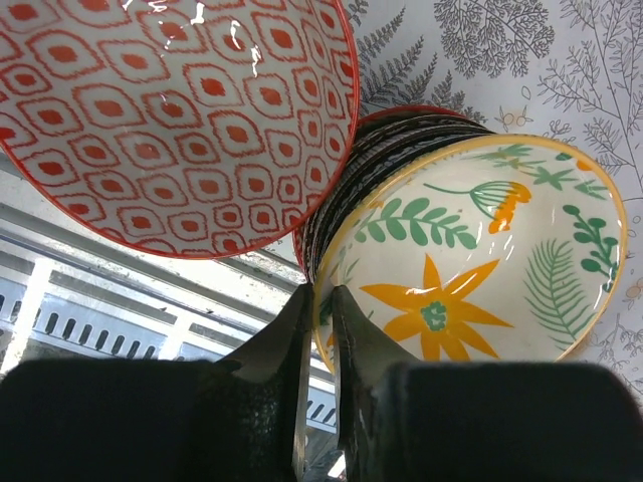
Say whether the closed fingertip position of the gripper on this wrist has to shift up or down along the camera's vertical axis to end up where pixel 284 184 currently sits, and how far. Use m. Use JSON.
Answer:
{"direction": "up", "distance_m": 0.044}

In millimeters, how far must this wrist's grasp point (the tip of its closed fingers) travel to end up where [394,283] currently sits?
56

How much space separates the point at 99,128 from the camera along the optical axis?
156 mm

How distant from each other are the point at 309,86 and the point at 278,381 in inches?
4.73

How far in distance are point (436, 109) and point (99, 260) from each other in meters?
0.220

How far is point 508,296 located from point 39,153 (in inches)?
7.95

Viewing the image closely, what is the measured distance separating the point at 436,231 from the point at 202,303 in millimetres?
169

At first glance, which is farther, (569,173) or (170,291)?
(170,291)

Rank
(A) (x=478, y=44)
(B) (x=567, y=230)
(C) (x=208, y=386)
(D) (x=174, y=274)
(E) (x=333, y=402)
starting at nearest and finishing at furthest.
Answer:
(C) (x=208, y=386), (B) (x=567, y=230), (A) (x=478, y=44), (D) (x=174, y=274), (E) (x=333, y=402)

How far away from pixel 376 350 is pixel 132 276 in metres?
0.221

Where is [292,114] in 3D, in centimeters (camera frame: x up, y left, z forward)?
(5.4, 1.3, 16.3)

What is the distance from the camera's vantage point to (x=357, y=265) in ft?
0.599

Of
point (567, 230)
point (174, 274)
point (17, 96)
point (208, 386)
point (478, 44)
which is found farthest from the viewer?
point (174, 274)

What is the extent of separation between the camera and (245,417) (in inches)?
1.89

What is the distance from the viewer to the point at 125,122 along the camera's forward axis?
162 millimetres

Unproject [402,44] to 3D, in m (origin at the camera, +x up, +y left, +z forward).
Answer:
(0.114, -0.044, 0.221)

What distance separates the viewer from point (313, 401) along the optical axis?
32.5 cm

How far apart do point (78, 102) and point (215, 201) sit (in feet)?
0.203

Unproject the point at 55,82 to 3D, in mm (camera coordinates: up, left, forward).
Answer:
(58, 95, 137)

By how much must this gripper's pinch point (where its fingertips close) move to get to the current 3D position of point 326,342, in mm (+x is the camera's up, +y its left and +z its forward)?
(-18, -1, 1)

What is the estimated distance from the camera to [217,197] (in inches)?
6.73

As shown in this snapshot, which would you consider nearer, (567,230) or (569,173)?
(569,173)

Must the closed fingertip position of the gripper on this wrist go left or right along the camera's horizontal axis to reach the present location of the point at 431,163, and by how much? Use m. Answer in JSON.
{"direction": "right", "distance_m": 0.034}

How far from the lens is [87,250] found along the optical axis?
0.247 m

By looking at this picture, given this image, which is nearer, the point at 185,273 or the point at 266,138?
the point at 266,138

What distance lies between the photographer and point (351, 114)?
12.7 cm

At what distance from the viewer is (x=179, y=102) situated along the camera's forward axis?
168 millimetres
